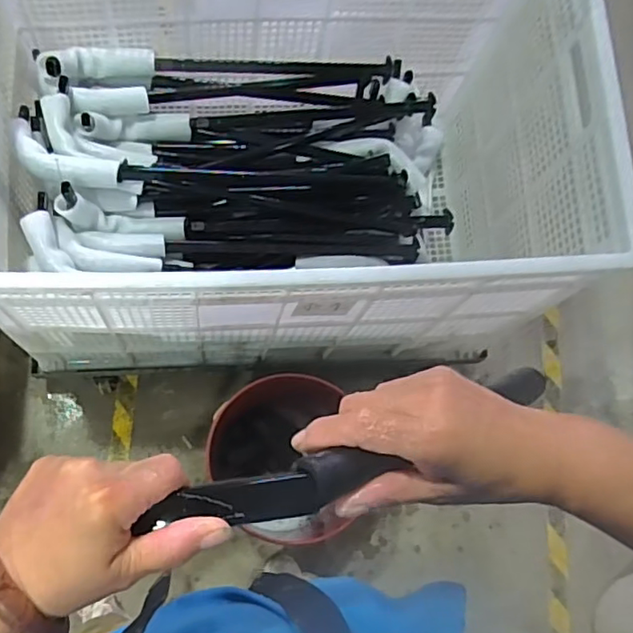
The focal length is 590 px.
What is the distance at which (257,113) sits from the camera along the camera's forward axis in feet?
5.055

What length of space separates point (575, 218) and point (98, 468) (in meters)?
1.034

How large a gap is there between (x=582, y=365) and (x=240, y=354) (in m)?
0.890

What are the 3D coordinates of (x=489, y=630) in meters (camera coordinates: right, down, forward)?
(0.410, 0.760, 1.403)

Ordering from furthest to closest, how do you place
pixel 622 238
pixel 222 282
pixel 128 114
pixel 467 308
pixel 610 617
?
pixel 610 617 → pixel 128 114 → pixel 467 308 → pixel 622 238 → pixel 222 282

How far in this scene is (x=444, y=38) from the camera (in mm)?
1475

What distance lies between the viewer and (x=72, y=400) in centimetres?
136.4

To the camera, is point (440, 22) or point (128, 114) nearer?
point (128, 114)

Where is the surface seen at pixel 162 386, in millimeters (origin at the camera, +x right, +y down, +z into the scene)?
(-384, 175, 1401)

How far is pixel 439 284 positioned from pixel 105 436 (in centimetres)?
86.8

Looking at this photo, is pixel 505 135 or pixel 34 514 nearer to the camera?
pixel 34 514

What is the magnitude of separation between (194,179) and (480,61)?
71.8cm

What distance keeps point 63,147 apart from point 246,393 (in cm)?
60.7

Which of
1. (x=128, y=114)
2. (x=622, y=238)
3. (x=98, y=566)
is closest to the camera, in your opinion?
(x=98, y=566)

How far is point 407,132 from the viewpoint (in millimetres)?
1658

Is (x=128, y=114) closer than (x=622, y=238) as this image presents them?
No

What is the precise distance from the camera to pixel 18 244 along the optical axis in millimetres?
1128

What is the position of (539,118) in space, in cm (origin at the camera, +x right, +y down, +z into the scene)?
(40.4, -35.9, 126.6)

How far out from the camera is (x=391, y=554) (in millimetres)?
1392

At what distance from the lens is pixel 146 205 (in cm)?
122.7

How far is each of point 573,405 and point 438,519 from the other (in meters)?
0.461

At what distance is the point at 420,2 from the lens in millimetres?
1376

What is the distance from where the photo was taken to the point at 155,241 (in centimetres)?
114.7
